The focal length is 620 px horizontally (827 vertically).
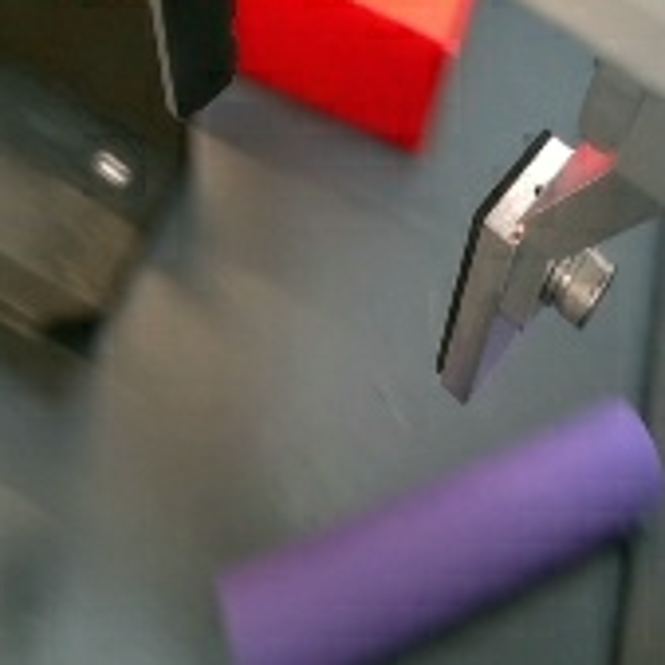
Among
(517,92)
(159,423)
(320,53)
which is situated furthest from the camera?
(517,92)

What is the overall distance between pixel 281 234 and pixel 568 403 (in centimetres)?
13.0

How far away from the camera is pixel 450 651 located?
0.679 ft

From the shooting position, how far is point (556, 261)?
0.345 ft

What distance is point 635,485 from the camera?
211 mm

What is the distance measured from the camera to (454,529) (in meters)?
0.19

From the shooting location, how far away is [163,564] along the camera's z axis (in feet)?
0.67

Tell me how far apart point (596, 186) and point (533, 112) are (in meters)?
0.25

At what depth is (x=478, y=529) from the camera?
0.19m

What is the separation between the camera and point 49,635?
0.617 feet

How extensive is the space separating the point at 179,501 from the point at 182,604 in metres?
0.03

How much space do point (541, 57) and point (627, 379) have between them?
0.15 m

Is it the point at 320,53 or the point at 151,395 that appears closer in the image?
the point at 151,395

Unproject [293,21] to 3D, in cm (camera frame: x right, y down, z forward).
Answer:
(-1.8, -10.6, 27.6)

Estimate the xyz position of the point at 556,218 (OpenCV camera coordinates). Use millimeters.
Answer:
(36, -14, 101)

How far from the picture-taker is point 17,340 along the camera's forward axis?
8.91 inches

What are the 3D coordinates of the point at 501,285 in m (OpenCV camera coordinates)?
(0.030, -0.006, 0.113)

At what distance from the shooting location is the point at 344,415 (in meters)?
0.24

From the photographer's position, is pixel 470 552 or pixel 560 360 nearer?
pixel 470 552

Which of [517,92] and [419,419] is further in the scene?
[517,92]

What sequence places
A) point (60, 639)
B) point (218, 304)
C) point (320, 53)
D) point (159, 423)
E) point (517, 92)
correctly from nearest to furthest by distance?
1. point (60, 639)
2. point (159, 423)
3. point (218, 304)
4. point (320, 53)
5. point (517, 92)

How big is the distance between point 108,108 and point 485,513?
202mm

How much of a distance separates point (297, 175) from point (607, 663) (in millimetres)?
189
